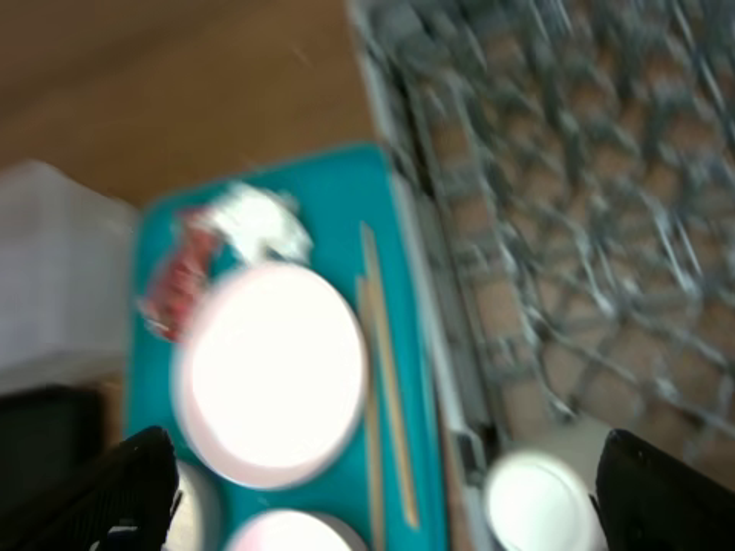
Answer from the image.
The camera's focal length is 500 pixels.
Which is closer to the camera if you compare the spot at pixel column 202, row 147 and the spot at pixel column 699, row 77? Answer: spot at pixel column 699, row 77
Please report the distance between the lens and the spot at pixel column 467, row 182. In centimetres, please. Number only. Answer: 39.6
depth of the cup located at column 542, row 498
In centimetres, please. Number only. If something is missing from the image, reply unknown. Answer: 24.2
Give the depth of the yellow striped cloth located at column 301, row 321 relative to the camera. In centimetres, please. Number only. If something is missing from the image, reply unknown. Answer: unknown
